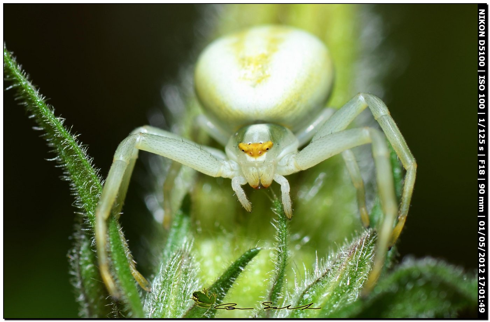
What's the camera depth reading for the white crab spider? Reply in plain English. I'd estimate 34 millimeters.
